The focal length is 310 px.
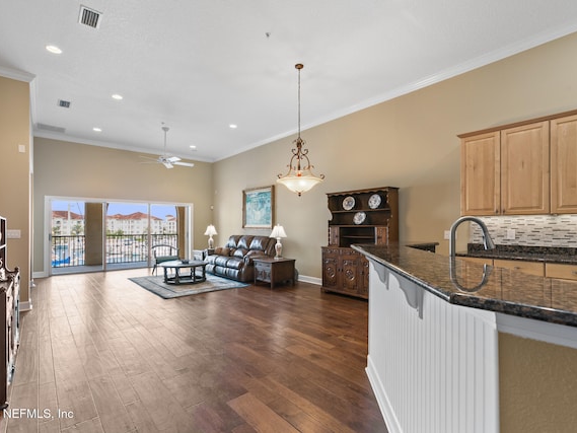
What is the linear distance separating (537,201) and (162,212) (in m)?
8.90

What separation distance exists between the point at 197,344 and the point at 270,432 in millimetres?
1558

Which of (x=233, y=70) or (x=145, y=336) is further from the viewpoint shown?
(x=233, y=70)

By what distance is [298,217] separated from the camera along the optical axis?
6829 mm

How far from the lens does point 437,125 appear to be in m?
4.48

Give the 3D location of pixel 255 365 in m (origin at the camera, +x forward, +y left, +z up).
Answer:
(2.72, 0.30, -1.33)

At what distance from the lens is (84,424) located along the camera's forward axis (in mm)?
1922

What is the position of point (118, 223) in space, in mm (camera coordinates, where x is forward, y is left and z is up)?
(8583, 4812, -202)

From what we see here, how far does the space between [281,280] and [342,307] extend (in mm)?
1864

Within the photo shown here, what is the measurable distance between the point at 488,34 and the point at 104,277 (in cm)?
830

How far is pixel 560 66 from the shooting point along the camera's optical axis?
11.3 feet

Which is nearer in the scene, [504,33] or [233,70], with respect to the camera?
[504,33]

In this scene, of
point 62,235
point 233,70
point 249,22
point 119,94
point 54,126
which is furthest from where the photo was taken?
point 62,235

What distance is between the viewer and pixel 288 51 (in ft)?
12.6

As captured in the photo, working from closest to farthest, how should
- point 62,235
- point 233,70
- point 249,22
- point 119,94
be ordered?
point 249,22 → point 233,70 → point 119,94 → point 62,235

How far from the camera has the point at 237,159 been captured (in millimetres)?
8937

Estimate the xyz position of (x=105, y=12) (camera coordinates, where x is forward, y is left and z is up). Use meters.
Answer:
(3.16, 1.90, 2.12)

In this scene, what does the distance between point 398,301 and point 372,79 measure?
3812 millimetres

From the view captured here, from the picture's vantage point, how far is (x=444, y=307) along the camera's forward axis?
1189 millimetres

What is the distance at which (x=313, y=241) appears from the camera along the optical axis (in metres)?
6.43

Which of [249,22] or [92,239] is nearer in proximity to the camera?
[249,22]

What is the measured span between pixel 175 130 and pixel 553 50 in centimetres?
674

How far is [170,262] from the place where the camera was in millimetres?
6576
